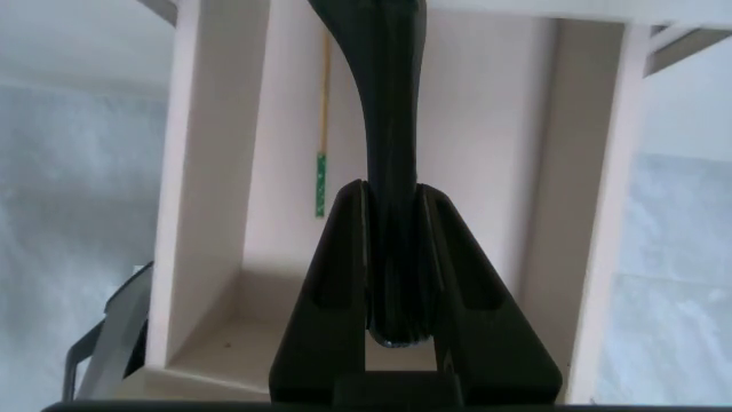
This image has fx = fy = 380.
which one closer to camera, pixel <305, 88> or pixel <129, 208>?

Going with pixel <305, 88>.

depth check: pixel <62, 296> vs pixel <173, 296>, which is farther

It would be pixel <62, 296>.

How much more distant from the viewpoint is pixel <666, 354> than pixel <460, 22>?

I'd say 12.4 in.

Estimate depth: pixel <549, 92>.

Roughly 15.4 in from the viewpoint.

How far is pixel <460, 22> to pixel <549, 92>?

Around 4.7 in, point to point.

